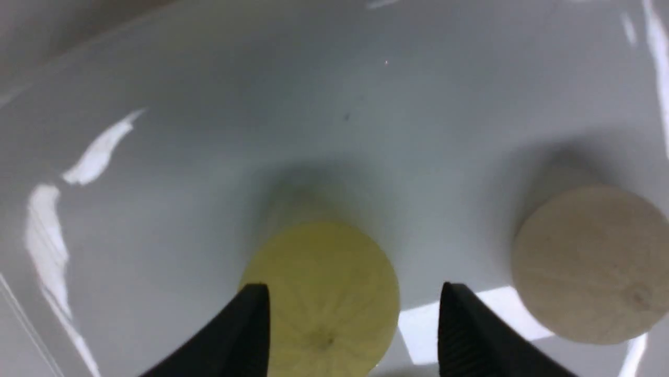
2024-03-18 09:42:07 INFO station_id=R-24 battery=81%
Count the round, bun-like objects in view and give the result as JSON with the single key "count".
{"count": 2}
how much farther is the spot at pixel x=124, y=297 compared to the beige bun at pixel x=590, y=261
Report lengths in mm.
30 mm farther.
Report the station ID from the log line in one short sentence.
The station ID is R-24.
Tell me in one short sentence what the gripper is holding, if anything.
The gripper does not appear to be holding anything.
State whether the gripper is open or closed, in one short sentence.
The gripper is open.
